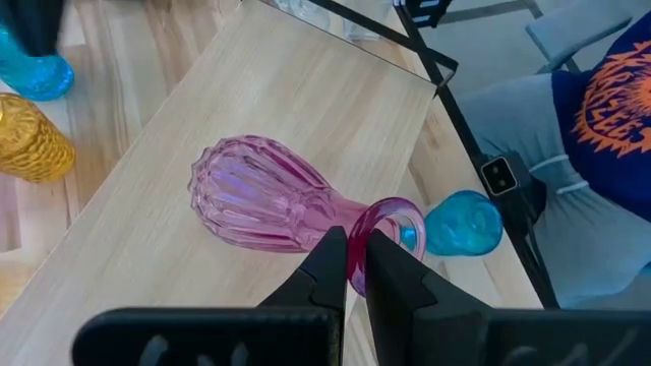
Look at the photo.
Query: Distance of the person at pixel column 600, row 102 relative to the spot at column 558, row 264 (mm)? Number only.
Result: 374
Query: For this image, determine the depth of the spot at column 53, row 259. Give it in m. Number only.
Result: 0.208
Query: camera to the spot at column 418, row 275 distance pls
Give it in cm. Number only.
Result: 7.1
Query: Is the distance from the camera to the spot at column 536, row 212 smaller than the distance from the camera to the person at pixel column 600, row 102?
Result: nope
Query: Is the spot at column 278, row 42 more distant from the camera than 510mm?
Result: nope
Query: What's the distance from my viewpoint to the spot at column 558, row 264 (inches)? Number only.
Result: 30.4
